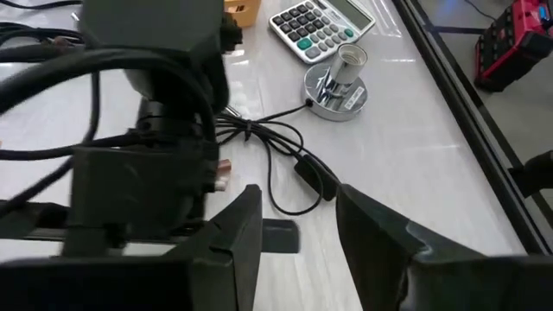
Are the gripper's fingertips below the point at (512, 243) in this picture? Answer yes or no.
no

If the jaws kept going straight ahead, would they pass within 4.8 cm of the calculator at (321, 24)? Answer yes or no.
no

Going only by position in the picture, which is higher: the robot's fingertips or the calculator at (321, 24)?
the calculator at (321, 24)

